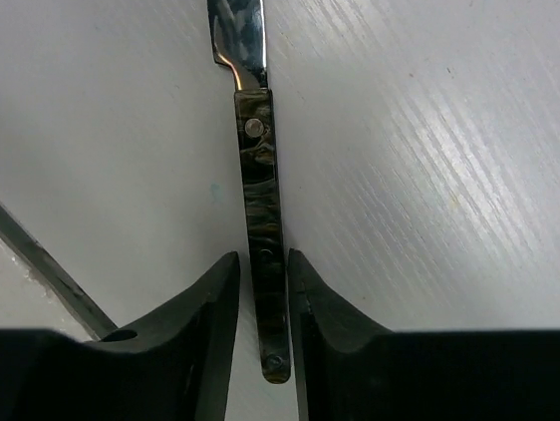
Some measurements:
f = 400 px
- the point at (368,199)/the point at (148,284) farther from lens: The point at (148,284)
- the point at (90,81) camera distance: 134 mm
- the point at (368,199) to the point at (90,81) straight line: 104 mm
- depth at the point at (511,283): 140 mm
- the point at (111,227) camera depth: 151 mm
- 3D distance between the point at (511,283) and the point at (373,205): 58 mm
